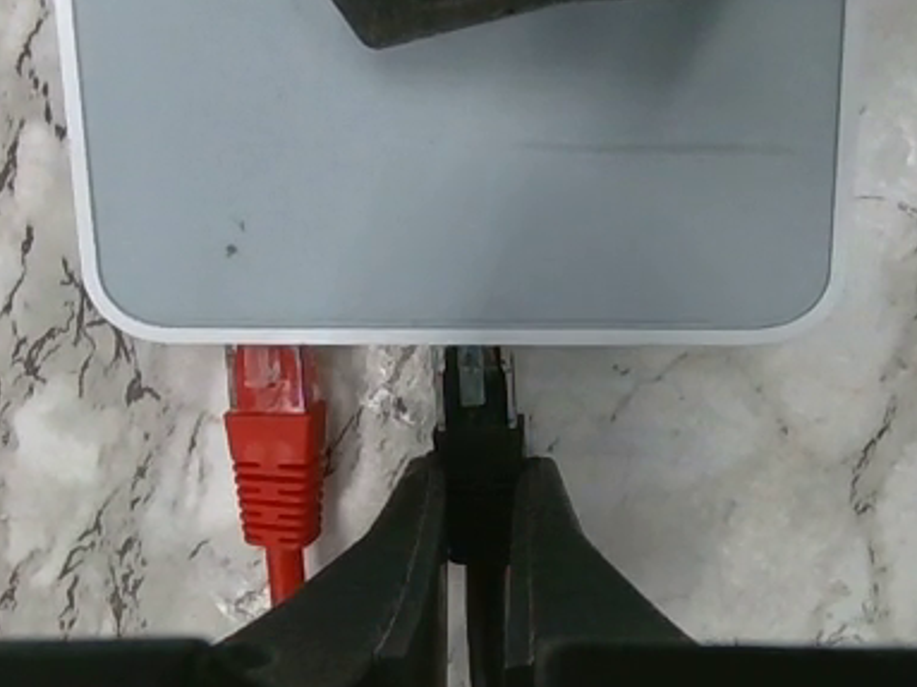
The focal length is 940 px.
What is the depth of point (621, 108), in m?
0.121
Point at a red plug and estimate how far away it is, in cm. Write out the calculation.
Position in the image: (276, 420)
Edges: (235, 475), (322, 475)
Size in the image = 322 - 235 = 87 px
True size ≈ 1.3 cm
Depth = focal length * true size / size in the image = 940 * 1.3 / 87 = 14.0 cm
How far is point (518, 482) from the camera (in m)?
0.130
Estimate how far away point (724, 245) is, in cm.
12.3
